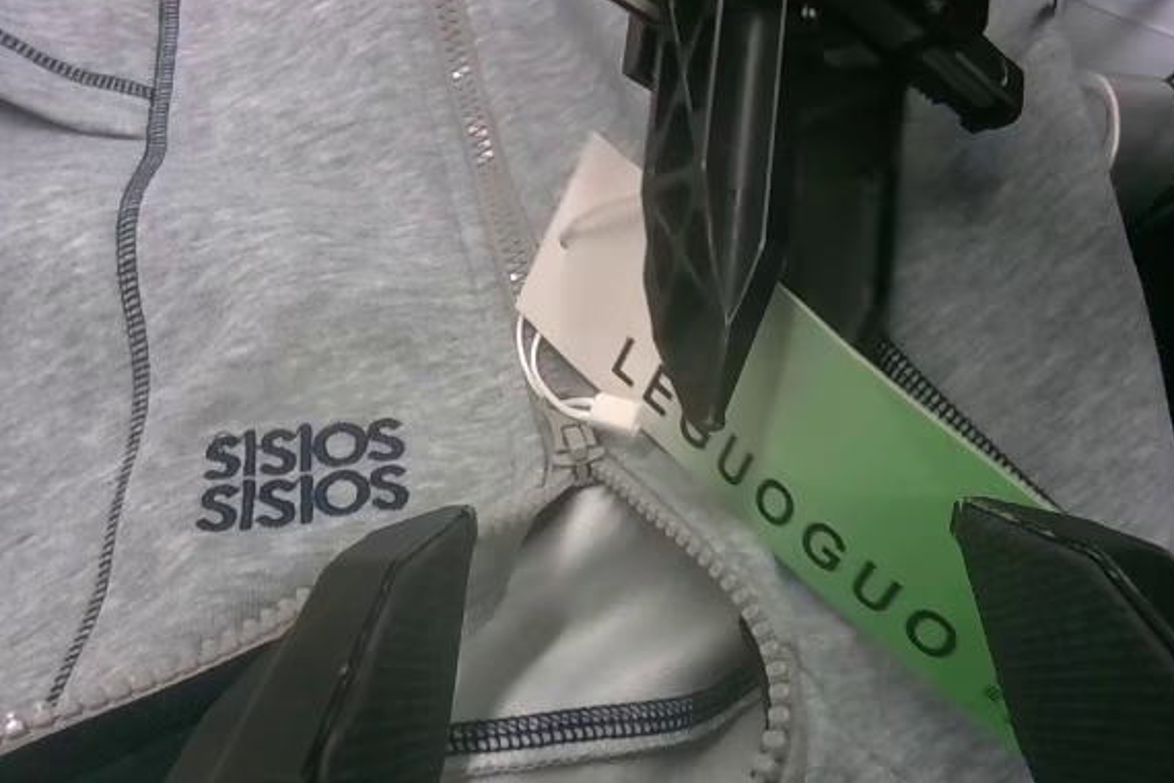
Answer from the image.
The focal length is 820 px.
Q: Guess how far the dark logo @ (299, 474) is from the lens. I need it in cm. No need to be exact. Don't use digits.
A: eighteen centimetres
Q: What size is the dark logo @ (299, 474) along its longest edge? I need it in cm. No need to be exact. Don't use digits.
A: four centimetres
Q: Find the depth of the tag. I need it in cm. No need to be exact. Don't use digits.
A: fourteen centimetres
